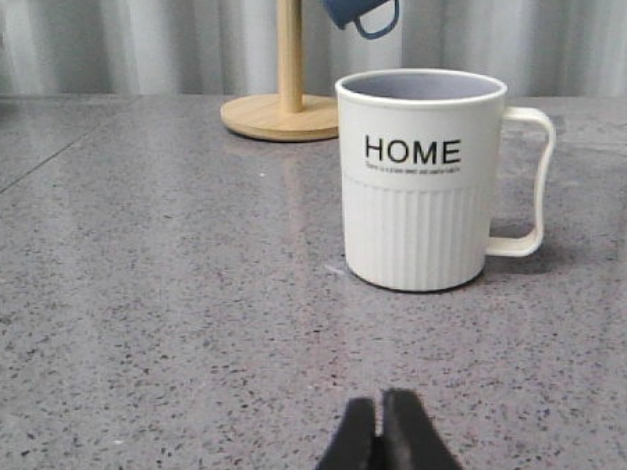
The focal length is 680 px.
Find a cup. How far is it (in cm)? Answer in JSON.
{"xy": [419, 127], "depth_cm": 30.1}
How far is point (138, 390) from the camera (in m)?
0.268
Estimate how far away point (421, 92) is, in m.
0.368
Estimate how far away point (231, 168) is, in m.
0.516
